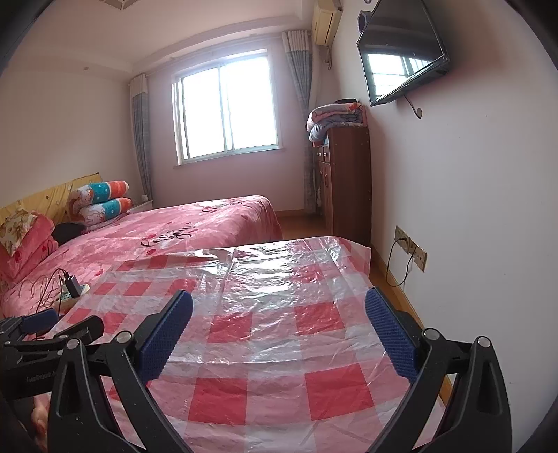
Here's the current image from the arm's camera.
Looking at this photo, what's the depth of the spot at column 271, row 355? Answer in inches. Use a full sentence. The range from the camera to the spot at column 271, row 355 is 8.1 in.
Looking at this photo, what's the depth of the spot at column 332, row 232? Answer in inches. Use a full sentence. The range from the camera to the spot at column 332, row 232 is 65.7 in.
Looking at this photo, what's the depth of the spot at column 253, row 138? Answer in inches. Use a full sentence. The range from the camera to the spot at column 253, row 138 is 99.0 in.
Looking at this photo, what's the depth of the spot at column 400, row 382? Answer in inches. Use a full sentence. The range from the camera to the spot at column 400, row 382 is 5.6 in.
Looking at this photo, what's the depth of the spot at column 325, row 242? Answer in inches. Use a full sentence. The range from the camera to the spot at column 325, row 242 is 18.3 in.
